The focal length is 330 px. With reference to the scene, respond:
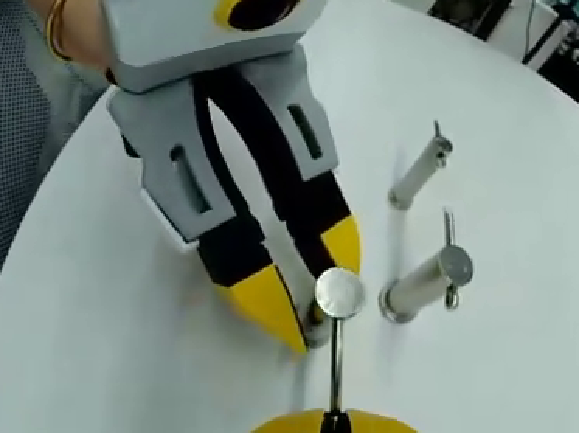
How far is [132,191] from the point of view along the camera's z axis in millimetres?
196

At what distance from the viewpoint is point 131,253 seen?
0.176 meters

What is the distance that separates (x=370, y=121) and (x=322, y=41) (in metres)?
0.130

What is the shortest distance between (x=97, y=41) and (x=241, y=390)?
0.173 metres

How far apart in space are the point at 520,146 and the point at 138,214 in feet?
1.200

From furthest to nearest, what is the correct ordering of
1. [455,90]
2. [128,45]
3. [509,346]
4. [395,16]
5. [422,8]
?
[422,8]
[395,16]
[455,90]
[509,346]
[128,45]

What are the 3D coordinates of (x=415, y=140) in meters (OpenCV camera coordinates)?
(0.103, -0.066, 0.256)

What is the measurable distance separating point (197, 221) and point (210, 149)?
27 mm

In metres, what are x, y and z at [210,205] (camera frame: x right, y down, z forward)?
(-0.028, -0.004, 0.116)

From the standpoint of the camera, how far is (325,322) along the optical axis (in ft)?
0.552

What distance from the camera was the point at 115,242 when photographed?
17.8cm

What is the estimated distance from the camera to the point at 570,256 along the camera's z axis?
0.227m

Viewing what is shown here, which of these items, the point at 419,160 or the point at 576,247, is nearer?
the point at 419,160

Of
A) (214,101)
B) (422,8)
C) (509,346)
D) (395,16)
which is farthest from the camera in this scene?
(422,8)

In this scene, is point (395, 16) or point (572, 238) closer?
point (572, 238)

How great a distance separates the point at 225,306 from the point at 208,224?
0.231 feet

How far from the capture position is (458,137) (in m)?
0.272

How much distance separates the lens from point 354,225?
0.467 feet

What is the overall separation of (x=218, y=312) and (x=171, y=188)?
83mm

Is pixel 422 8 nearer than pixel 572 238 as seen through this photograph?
No

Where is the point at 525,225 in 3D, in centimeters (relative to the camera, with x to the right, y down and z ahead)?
(20.3, 0.1, 23.3)

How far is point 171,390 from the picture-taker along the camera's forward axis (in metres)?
0.142

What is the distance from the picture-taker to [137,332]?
15.4cm
